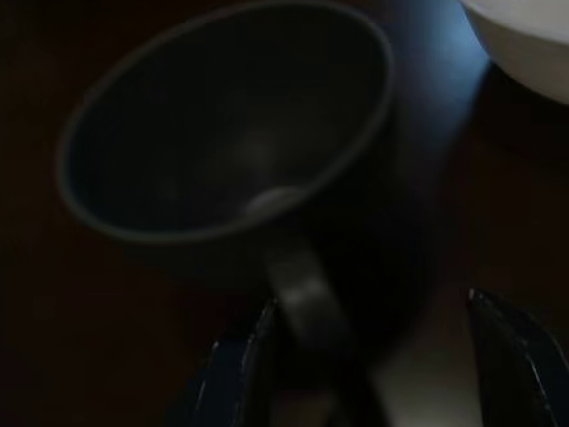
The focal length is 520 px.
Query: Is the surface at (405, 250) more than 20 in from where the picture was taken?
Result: No.
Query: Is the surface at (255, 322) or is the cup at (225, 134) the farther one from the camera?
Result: The cup at (225, 134).
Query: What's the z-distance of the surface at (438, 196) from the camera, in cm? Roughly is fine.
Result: Approx. 19 cm.
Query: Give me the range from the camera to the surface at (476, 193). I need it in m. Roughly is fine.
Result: Approx. 0.19 m.
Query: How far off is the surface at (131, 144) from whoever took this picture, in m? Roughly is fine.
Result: Approx. 0.19 m.
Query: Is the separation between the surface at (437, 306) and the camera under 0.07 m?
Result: No.
